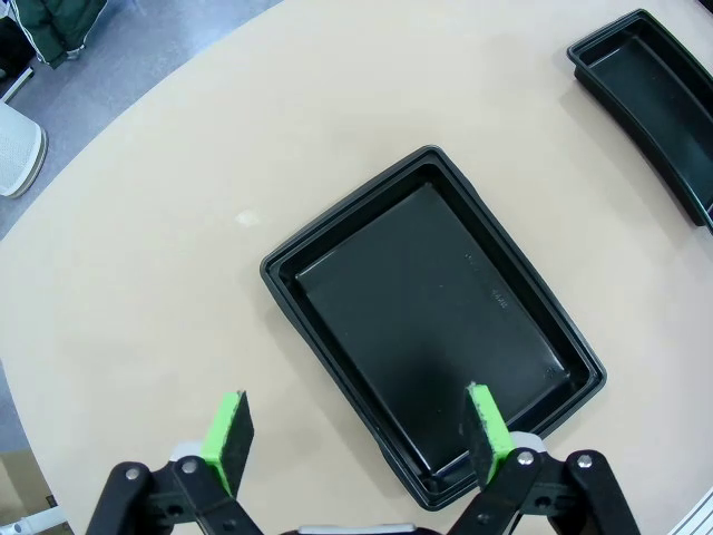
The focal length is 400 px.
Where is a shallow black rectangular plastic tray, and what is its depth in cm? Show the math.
Location: (412, 294)
Edges: (342, 391), (525, 258)
Span in pixels = √((525 − 342)² + (391 − 258)²) = 226 px
True span ≈ 13.4 cm
Distance from the camera = focal length × true span ÷ span in pixels = 400 × 13.4 ÷ 226 = 23.7 cm
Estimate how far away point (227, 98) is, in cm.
30.9
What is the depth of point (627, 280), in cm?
24.5
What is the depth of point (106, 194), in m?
0.310
